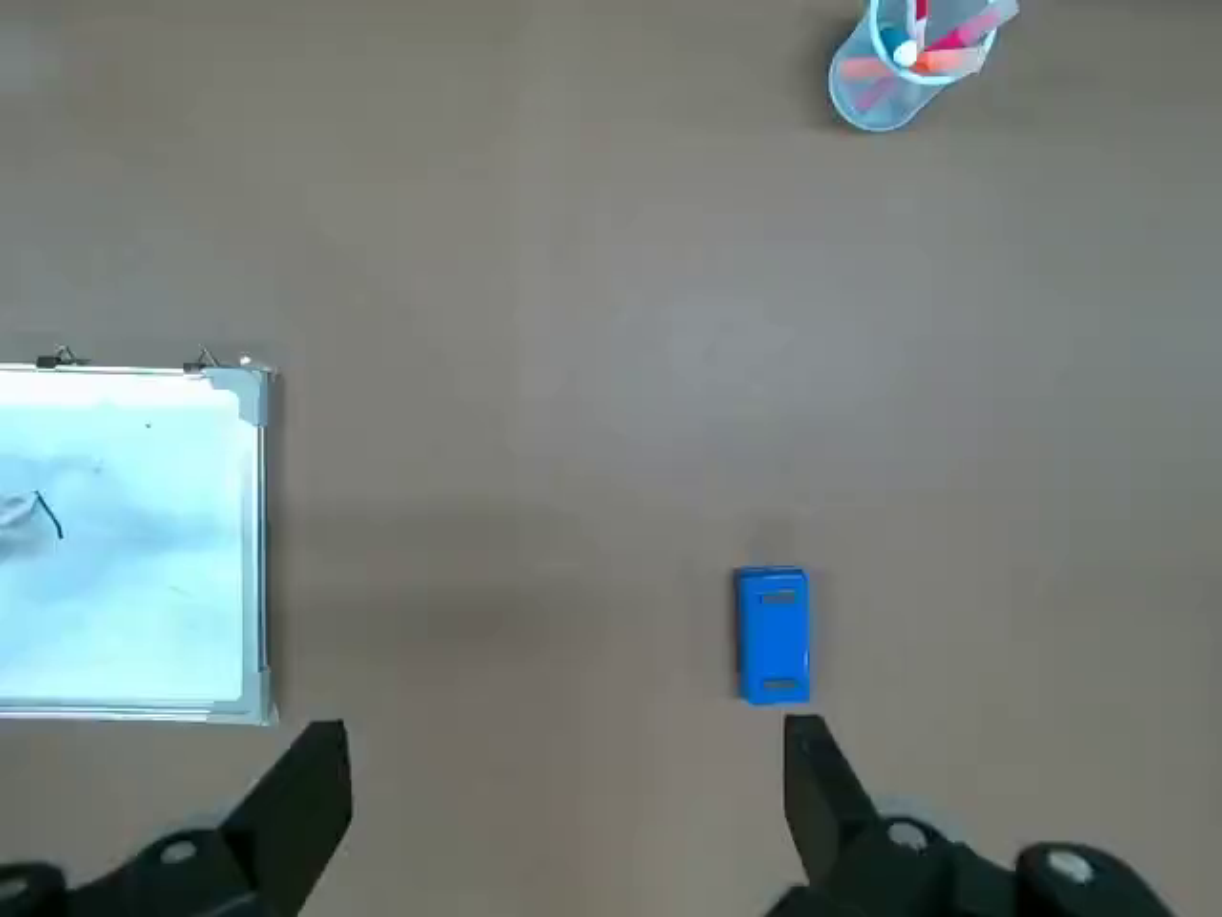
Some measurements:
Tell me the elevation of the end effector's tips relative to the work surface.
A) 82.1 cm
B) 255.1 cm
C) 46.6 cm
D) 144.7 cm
C
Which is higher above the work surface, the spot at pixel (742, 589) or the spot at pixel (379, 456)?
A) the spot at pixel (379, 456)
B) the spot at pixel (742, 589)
B
